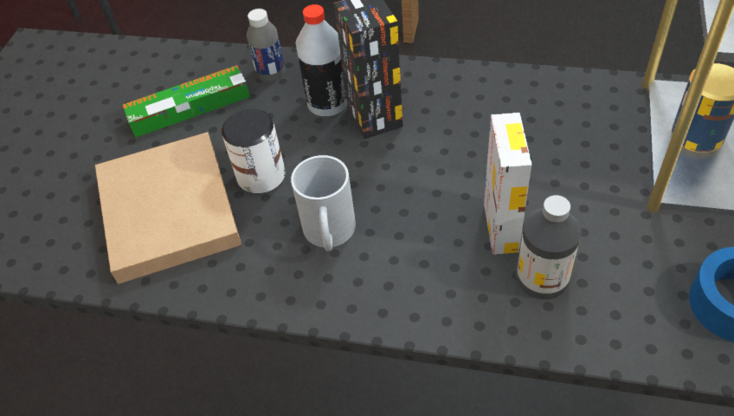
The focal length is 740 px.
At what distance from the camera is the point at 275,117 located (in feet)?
3.948

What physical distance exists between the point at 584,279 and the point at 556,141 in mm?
248

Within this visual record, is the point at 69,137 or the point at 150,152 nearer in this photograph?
the point at 150,152

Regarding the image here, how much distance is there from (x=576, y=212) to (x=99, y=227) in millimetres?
689

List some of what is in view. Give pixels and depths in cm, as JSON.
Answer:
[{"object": "box", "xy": [506, 182], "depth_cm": 88.7}, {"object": "can", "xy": [711, 111], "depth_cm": 100.6}, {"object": "bottle", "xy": [320, 64], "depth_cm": 111.1}]

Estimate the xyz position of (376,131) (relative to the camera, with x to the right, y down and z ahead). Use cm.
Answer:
(1.4, -11.9, 115.3)

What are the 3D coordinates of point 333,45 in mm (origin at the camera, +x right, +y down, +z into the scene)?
(-50, -242, 1102)

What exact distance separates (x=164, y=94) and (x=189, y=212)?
25.7cm

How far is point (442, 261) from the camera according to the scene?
3.298 ft

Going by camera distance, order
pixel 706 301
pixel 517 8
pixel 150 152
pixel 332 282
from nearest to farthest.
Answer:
pixel 706 301 → pixel 332 282 → pixel 150 152 → pixel 517 8

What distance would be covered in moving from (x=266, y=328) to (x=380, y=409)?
93.2cm

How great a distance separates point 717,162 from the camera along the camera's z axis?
1.059 m

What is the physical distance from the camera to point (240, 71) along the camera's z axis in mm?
1226

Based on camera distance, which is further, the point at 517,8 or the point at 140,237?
the point at 517,8

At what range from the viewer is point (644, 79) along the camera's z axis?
3.845 feet

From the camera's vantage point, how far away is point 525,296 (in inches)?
37.84

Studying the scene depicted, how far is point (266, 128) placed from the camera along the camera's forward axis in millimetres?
1033

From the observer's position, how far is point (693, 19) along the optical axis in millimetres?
2627
